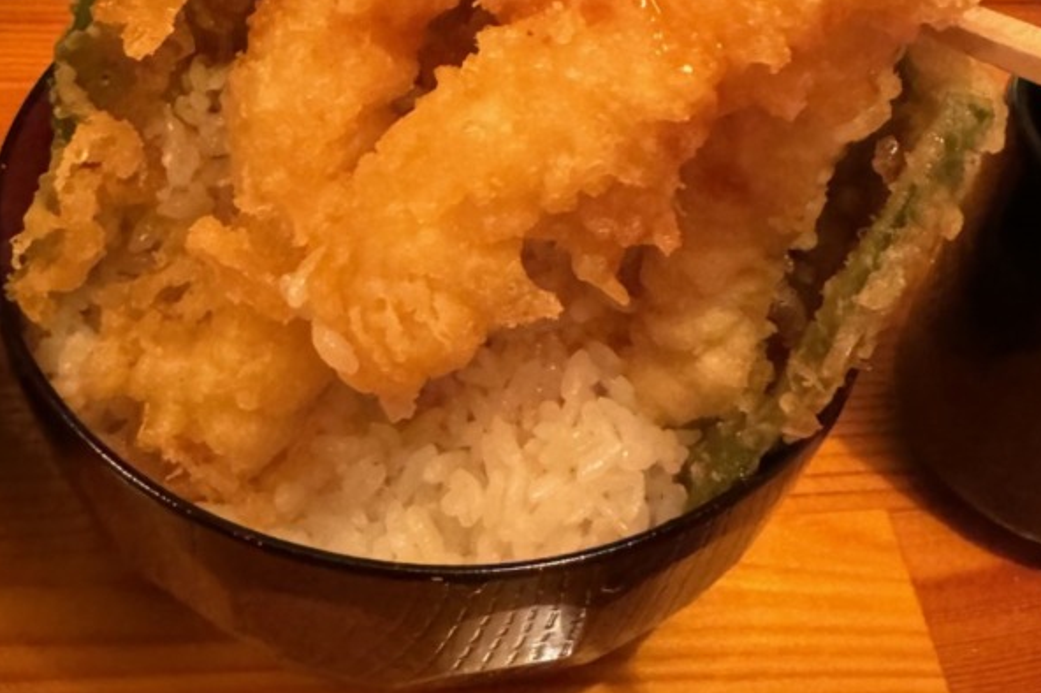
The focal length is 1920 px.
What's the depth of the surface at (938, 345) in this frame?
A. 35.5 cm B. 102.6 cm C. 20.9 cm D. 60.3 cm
A

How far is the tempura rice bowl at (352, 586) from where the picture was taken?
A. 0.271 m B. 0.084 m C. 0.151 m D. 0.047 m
A

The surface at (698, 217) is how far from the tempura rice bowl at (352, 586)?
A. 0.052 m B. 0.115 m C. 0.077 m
C

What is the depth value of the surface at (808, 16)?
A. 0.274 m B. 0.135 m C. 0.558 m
A

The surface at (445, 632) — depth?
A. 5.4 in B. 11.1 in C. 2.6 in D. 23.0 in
B

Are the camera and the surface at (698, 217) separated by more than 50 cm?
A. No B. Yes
A

